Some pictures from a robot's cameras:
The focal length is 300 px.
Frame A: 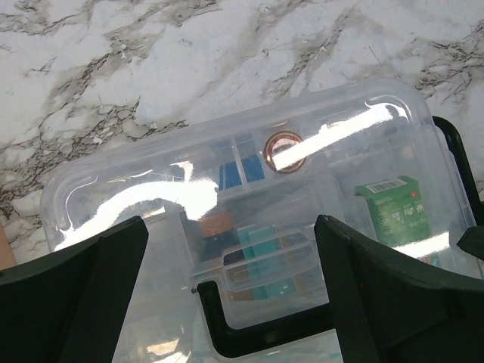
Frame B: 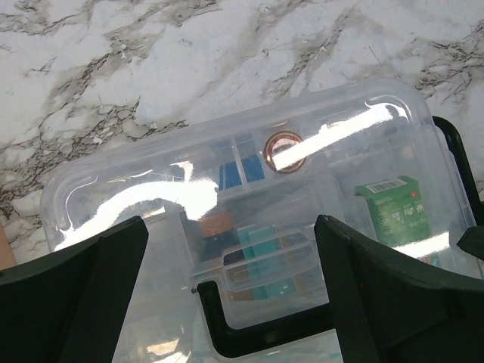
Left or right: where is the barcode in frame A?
right
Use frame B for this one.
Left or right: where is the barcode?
right
